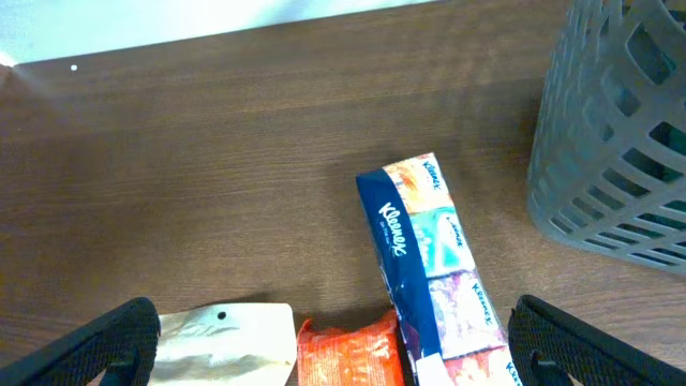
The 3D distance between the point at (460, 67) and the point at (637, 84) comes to 11.3 in.
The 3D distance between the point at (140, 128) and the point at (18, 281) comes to 8.3 in.
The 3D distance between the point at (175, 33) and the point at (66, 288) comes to 13.9 in.
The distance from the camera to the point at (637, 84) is 5.6 in.
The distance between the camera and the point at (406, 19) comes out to 17.8 in.
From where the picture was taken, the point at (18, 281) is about 14.6 in away.
